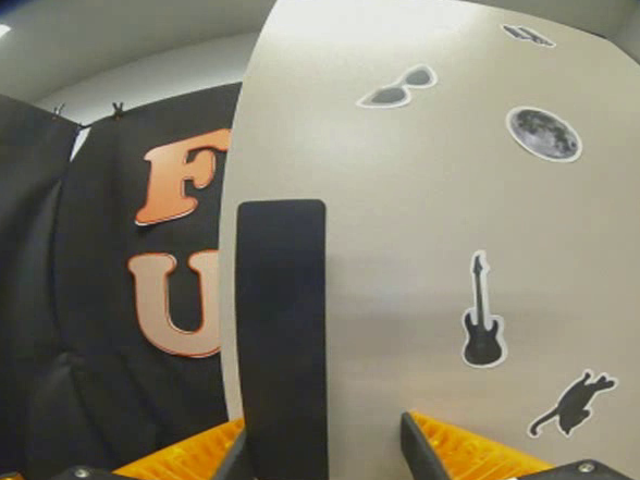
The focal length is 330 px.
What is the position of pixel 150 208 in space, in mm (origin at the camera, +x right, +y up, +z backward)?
(-464, 121, -819)

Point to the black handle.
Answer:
(282,342)

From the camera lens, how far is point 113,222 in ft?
2.576

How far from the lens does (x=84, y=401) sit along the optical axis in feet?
2.232

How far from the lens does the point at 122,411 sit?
71.4 cm

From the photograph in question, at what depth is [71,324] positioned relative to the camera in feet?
2.232

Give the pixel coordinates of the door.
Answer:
[505, 211]

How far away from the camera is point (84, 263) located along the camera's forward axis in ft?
2.349

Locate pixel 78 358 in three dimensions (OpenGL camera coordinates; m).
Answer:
(-0.703, -0.333, -0.681)

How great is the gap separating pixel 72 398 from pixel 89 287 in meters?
0.428

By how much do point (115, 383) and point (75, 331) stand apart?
0.210 metres

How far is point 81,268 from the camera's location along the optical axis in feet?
2.328

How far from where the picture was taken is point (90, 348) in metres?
0.693

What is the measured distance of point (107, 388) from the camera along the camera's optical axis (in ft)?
2.300
